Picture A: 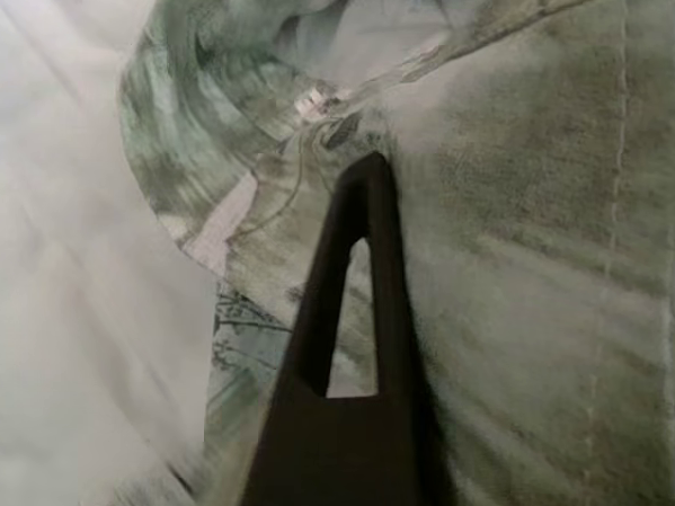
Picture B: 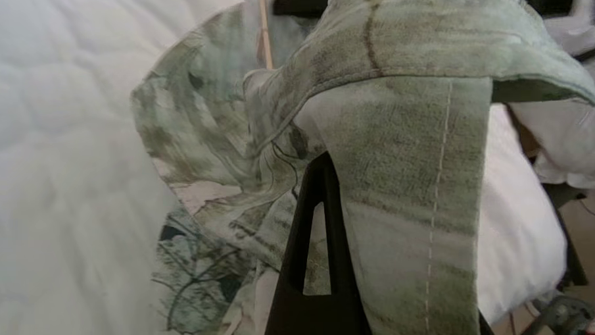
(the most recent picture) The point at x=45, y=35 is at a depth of 16.4 in.
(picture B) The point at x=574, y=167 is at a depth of 41.2 in.
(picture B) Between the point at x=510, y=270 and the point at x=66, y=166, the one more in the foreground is the point at x=66, y=166.
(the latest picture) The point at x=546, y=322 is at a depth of 21.9 in.
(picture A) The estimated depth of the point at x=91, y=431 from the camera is 12.6 in.
